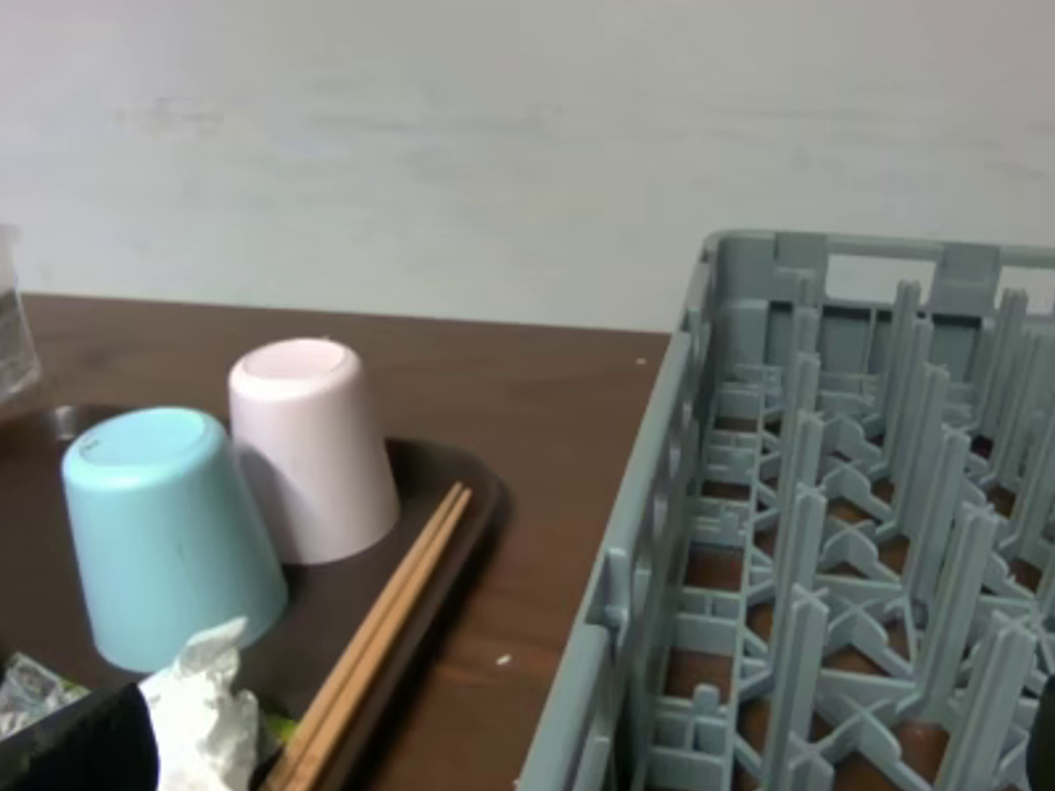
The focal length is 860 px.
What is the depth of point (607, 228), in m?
0.593
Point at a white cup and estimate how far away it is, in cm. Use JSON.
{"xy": [301, 410], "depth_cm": 35.7}
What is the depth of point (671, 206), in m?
0.578
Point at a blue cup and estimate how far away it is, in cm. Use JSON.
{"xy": [178, 565], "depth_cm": 31.4}
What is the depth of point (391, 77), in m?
0.565
